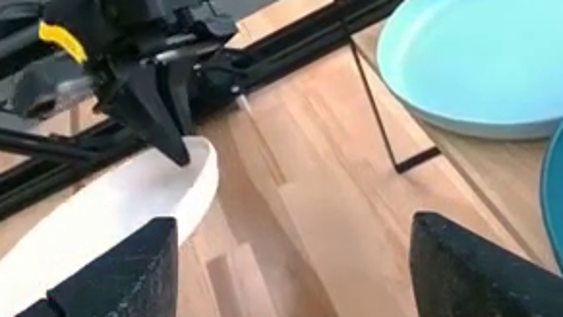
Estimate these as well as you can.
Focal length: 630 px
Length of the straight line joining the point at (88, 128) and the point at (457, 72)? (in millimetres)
539 mm
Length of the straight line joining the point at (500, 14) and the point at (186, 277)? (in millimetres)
342 mm
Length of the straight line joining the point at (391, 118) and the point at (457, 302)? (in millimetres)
551 mm
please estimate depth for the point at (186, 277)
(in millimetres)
572 mm
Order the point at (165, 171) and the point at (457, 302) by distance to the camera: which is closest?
the point at (457, 302)
